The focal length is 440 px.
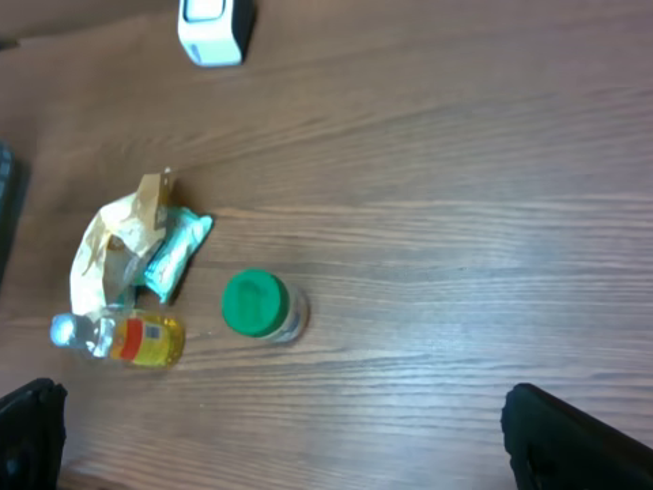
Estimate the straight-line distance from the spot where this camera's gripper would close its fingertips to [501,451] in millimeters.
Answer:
378

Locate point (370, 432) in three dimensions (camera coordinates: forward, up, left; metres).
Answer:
(0.439, -0.184, -0.043)

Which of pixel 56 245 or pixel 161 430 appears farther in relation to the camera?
pixel 56 245

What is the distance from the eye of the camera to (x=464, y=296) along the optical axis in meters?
0.449

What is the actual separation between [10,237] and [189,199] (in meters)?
0.344

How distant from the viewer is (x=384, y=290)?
0.475m

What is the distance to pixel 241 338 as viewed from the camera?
0.510 metres

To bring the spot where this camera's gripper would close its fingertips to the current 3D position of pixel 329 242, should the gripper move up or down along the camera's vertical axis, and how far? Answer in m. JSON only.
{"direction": "up", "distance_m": 0.037}

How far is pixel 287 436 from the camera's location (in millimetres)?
462

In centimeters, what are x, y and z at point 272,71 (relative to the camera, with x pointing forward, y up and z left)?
(61.1, 24.2, 7.6)

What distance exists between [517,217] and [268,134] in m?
0.319

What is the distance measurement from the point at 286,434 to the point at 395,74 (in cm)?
43.7

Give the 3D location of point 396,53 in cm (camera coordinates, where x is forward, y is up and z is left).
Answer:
(55.6, 23.9, -8.7)

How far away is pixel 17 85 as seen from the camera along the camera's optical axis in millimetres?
808

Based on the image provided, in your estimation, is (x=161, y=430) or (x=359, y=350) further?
(x=161, y=430)

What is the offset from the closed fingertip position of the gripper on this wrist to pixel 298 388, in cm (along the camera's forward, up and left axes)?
(37.8, -11.9, 2.3)

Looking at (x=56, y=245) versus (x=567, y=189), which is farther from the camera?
(x=56, y=245)

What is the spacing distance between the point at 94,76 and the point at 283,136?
41.3 centimetres

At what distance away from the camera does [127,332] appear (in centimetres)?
44.1

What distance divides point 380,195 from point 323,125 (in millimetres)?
125

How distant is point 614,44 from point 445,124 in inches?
7.20

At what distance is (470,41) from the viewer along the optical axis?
529mm

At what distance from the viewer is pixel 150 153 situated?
0.641 meters

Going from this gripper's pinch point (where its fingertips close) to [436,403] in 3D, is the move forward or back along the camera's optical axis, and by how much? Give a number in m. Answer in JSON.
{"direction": "forward", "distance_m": 0.334}

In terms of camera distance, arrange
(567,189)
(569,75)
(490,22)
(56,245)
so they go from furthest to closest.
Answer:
1. (56,245)
2. (490,22)
3. (569,75)
4. (567,189)

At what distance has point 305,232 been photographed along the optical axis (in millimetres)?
523

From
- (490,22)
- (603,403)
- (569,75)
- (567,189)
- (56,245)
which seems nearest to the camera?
(603,403)
